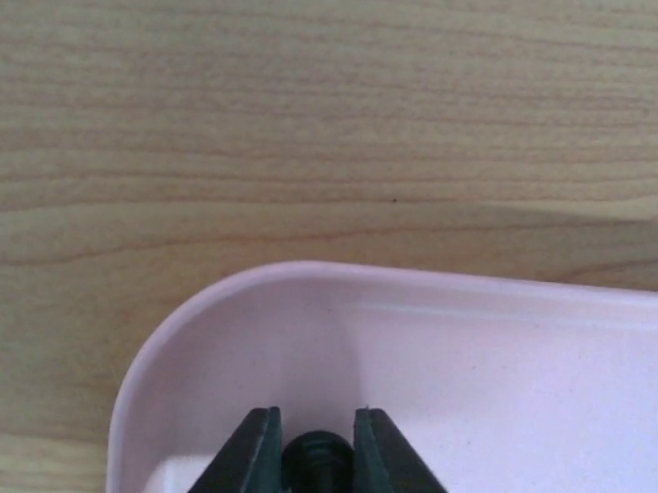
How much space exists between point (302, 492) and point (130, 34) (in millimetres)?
92

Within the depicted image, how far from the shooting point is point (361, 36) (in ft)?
0.32

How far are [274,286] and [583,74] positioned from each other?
3.18 inches

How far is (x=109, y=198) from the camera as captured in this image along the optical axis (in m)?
0.09

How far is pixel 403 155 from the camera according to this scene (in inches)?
3.96

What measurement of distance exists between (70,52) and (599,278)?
0.12m

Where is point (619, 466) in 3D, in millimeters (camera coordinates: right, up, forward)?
(67, -51, 110)

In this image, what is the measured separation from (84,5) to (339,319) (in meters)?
0.08

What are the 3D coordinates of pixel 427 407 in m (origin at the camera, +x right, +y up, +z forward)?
(0.021, -0.034, 0.101)

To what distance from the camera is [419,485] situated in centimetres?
6.2

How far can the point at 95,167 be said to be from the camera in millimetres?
91

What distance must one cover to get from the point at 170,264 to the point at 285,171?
0.097 feet

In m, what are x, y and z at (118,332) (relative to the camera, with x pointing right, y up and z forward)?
(-0.042, -0.017, 0.093)

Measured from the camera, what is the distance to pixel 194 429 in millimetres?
94

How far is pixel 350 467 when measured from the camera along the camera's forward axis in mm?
90

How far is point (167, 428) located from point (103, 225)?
0.138 feet

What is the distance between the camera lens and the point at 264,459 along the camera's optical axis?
7.0 cm

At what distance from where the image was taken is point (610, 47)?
0.11 m
